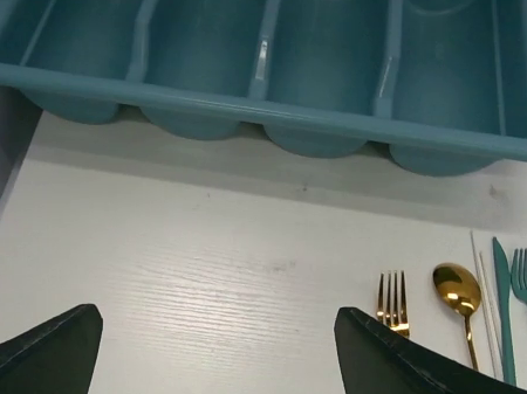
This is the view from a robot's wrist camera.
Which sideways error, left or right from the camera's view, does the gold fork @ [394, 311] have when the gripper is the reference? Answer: right
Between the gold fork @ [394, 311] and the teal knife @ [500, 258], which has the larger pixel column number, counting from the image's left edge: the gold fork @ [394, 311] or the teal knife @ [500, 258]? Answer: the teal knife
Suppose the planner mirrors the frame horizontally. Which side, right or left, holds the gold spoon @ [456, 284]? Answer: left
